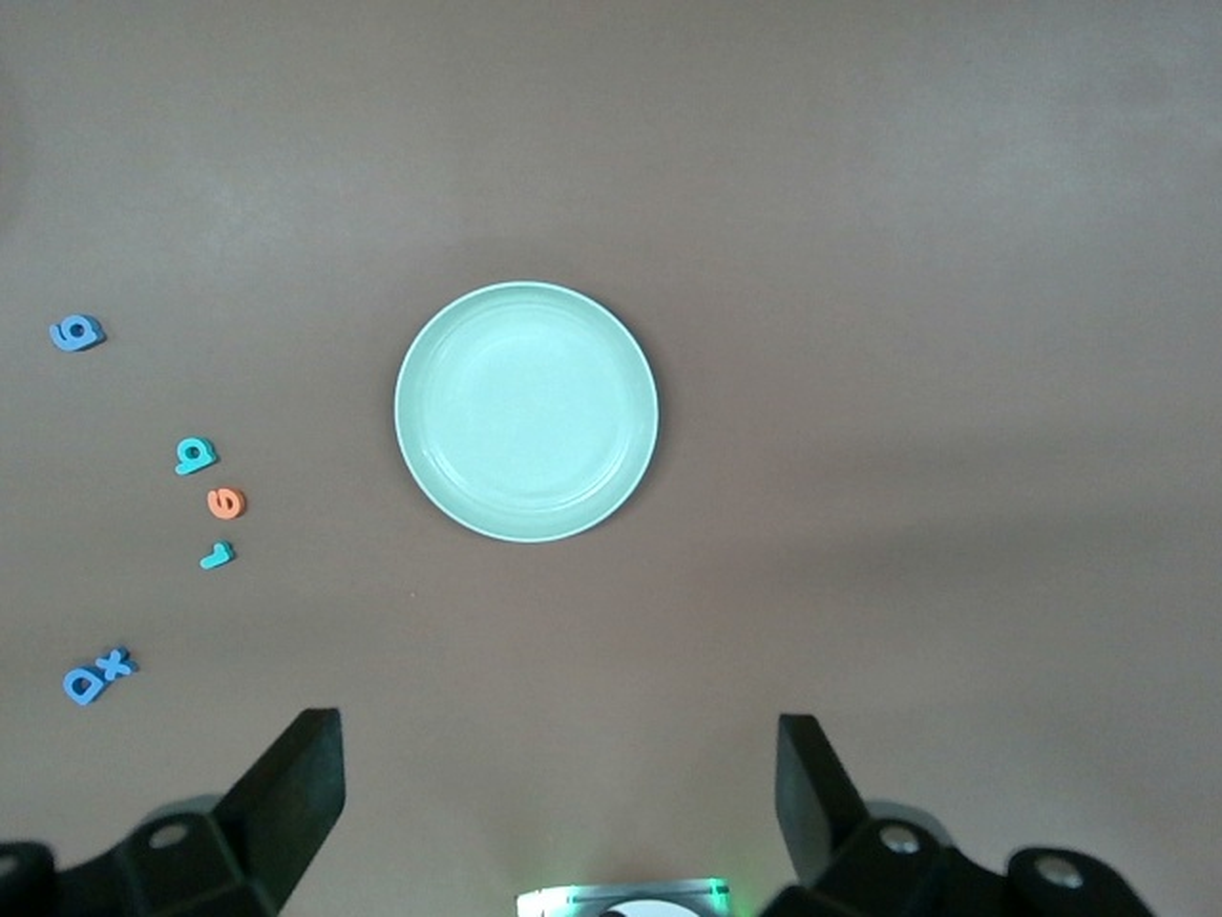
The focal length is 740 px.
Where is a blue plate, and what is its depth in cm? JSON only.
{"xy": [524, 392], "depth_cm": 57.3}
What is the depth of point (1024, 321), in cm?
56.5
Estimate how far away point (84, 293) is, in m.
0.564
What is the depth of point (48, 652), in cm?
62.9
